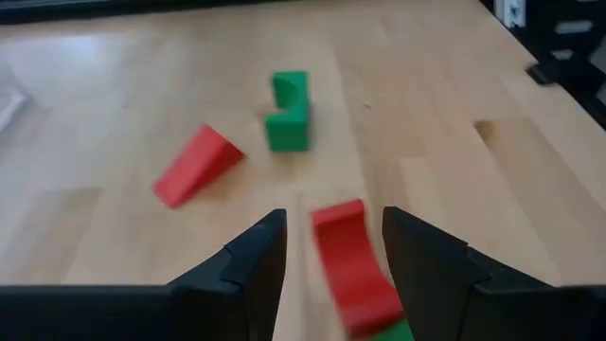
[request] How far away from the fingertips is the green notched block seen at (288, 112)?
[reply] 12.6 centimetres
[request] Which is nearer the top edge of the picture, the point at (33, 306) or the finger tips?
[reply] the finger tips
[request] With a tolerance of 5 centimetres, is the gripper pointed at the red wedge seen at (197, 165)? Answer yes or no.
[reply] no
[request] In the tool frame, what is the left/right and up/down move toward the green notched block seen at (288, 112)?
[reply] left: 2.3 centimetres and up: 2.2 centimetres
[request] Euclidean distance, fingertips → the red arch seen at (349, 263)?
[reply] 6.2 centimetres
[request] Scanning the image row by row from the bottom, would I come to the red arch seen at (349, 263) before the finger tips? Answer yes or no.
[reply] yes
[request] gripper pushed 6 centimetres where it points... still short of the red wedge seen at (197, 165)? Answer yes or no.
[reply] yes
